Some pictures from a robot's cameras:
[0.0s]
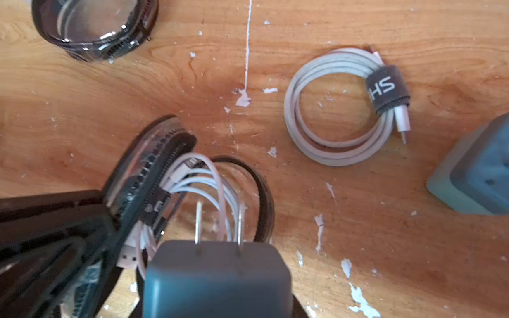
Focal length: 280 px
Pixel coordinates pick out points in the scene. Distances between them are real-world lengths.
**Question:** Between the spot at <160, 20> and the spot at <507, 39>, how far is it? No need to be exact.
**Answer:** 0.25 m

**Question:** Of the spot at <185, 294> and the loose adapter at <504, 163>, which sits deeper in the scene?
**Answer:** The loose adapter at <504, 163>

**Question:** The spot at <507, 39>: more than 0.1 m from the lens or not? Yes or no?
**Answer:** Yes

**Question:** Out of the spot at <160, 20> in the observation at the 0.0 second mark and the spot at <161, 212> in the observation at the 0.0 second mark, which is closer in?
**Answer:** The spot at <161, 212> in the observation at the 0.0 second mark

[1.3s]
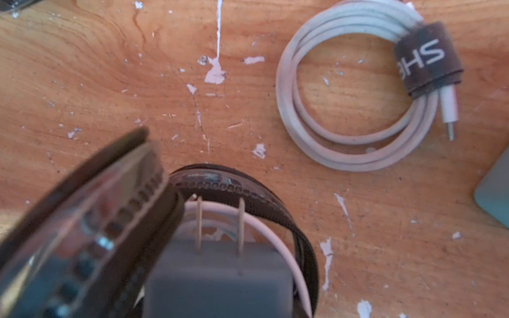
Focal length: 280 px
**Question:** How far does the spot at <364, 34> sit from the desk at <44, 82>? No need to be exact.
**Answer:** 0.17 m

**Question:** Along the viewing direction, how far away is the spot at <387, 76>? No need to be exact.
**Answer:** 0.14 m

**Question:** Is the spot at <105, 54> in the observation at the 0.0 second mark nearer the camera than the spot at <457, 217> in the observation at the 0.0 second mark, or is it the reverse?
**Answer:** The spot at <457, 217> in the observation at the 0.0 second mark

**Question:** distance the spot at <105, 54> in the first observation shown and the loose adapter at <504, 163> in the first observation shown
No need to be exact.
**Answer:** 0.26 m

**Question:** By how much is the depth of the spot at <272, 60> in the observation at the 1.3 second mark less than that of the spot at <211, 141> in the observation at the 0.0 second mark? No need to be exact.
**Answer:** 0.07 m

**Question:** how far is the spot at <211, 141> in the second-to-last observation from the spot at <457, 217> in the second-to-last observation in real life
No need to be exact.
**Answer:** 0.16 m

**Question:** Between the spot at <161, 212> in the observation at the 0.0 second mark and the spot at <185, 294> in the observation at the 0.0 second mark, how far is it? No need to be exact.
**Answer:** 0.07 m

